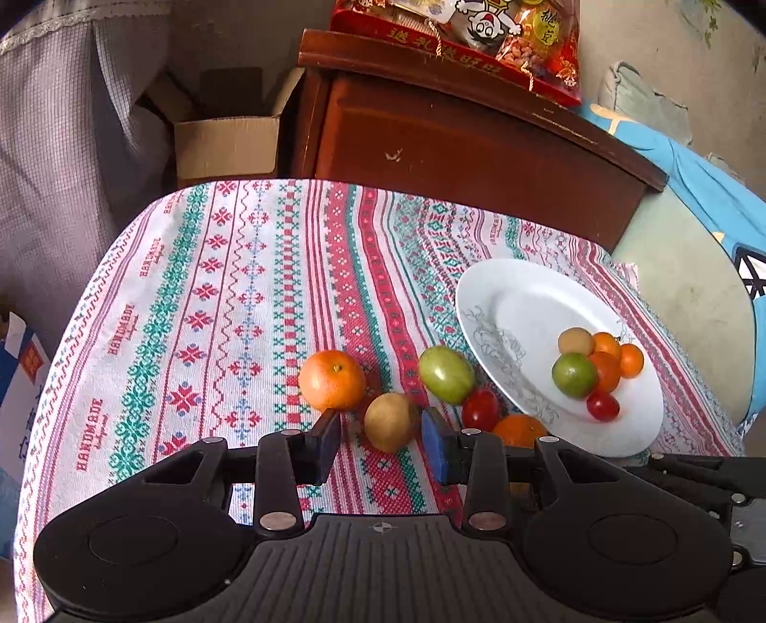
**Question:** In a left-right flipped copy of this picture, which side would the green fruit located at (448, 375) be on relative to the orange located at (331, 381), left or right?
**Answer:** left

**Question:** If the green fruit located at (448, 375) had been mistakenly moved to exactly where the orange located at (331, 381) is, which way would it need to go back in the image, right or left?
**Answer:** right

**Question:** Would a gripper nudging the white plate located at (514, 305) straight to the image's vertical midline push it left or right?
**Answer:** left

